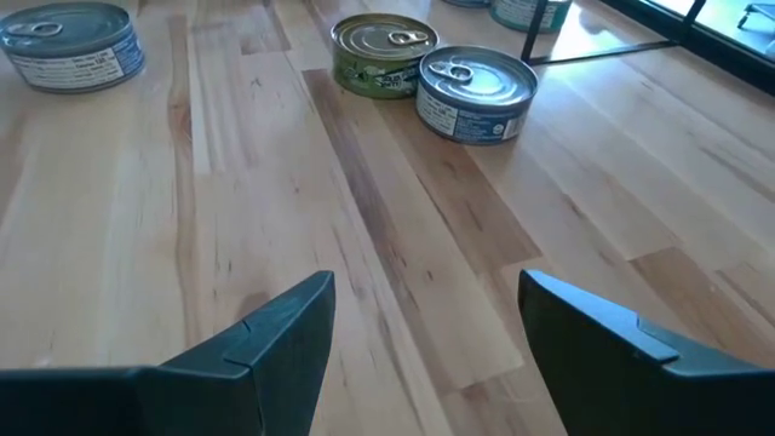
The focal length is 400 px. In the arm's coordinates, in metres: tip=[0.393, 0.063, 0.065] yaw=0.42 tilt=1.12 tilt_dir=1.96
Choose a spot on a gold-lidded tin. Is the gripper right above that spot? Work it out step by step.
Gold-lidded tin: pixel (383, 41)
Going straight down, the gripper lands at: (413, 388)
Error right in the image ≈ -0.020 m
Error up in the image ≈ 0.253 m
Image right, in the arm's axes = (cos(yaw), sin(yaw)) = (cos(0.42), sin(0.42)) = (0.913, 0.408)
Image up, in the arm's axes = (-sin(yaw), cos(yaw)) = (-0.408, 0.913)
Move = error right * image right + error up * image up = -0.020 * (0.913, 0.408) + 0.253 * (-0.408, 0.913) = (-0.121, 0.223) m
Target = tip + move = (0.393, 0.063) + (-0.121, 0.223) = (0.272, 0.286) m
Distance to move = sqrt((-0.121)^2 + 0.223^2) = 0.254 m
Lined up (within 0.02 m)? 0.254 >= 0.02, so no
